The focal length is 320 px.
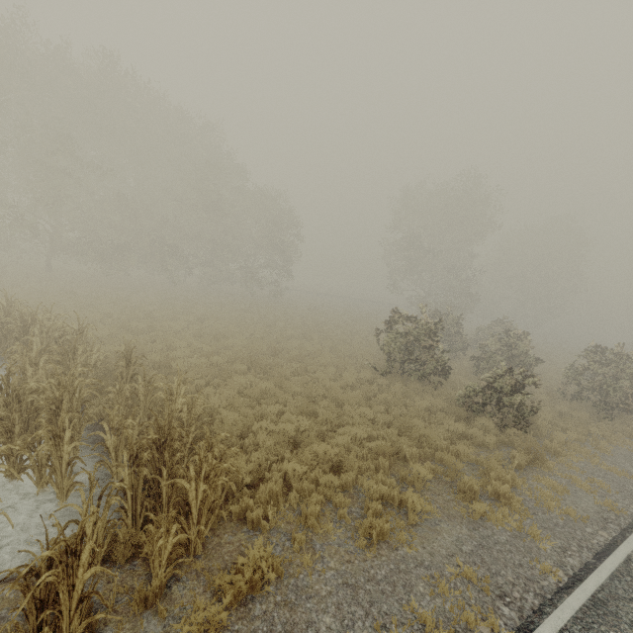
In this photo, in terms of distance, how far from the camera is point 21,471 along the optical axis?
5.94 m

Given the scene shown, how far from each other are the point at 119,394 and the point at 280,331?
11789mm

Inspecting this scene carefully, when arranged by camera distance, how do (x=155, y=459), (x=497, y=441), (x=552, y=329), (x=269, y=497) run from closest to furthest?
(x=155, y=459)
(x=269, y=497)
(x=497, y=441)
(x=552, y=329)

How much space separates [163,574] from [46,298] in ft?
66.0

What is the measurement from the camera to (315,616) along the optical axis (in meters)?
4.32

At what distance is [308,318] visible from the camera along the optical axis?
2753 cm

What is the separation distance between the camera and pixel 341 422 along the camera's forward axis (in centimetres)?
995

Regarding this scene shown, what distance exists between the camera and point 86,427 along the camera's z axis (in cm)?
789

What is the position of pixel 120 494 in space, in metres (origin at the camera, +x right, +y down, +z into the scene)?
(-3.77, 3.41, 6.08)

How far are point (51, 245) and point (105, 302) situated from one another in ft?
28.1

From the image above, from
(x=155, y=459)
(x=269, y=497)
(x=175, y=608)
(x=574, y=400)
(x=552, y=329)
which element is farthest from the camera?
(x=552, y=329)

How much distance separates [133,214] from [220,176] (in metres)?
8.23

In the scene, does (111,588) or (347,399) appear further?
(347,399)

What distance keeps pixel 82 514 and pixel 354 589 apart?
4048 mm

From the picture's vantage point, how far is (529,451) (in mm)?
9602

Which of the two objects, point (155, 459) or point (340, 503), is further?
point (340, 503)

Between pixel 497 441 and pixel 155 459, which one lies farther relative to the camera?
pixel 497 441

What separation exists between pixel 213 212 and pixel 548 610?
31336 millimetres

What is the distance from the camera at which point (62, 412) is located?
5.40m

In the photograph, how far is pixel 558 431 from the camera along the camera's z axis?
38.2 feet

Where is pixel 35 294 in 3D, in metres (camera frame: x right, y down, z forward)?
(-16.18, -1.28, 18.20)
